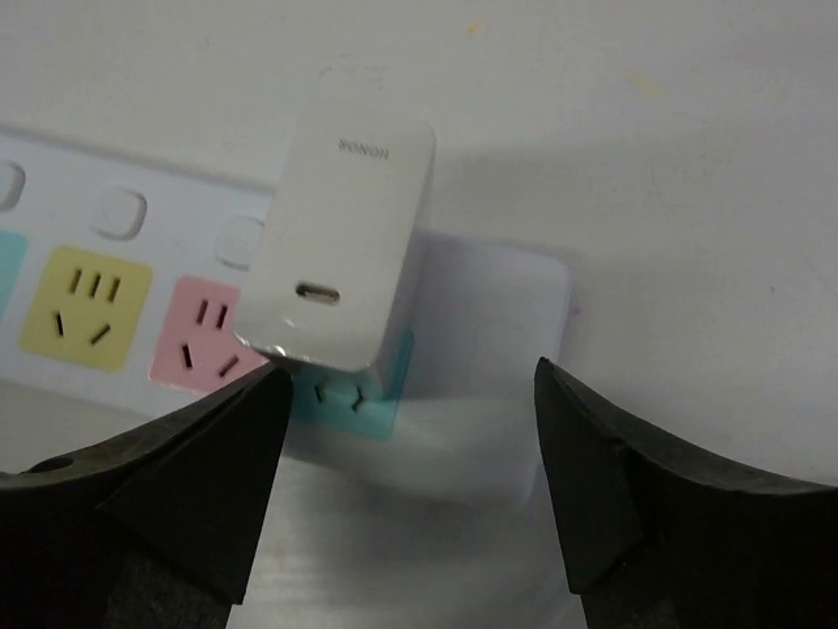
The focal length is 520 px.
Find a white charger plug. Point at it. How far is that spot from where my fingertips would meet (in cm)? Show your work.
Where the fingertips would meet: at (411, 376), depth ~ 14.9 cm
White charger plug: at (330, 285), depth ~ 9.6 cm
Ahead = object depth - fingertip depth = 9.6 - 14.9 = -5.3 cm
Right of the fingertips ~ -1.3 cm
Down from the fingertips ~ -2.3 cm
Total distance = sqrt(ahead**2 + right**2 + down**2) = sqrt((-5.3)**2 + (-1.3)**2 + (-2.3)**2) = 5.9 cm
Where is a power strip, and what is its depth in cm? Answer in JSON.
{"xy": [126, 256], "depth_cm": 15.7}
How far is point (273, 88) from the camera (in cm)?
19.7
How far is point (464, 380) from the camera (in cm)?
15.8
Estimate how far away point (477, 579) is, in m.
0.169
